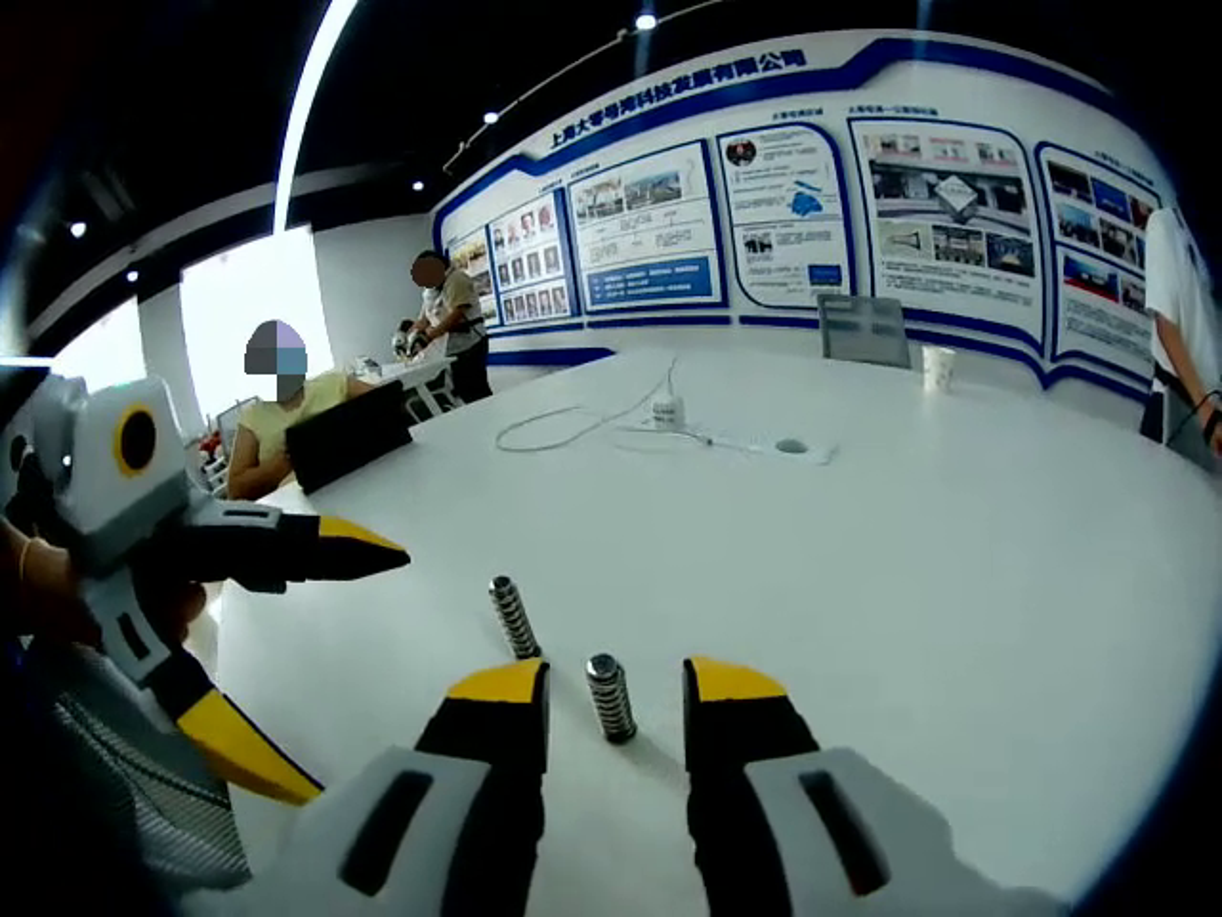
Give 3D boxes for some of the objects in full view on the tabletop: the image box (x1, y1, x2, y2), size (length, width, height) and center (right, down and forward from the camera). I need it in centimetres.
1. metal spring: [586, 653, 638, 743]; [1.3, 1.1, 5.7]; [0.1, 10.5, 14.7] cm
2. metal spring: [489, 575, 542, 659]; [1.6, 0.7, 5.6]; [-5.2, 9.0, 20.2] cm

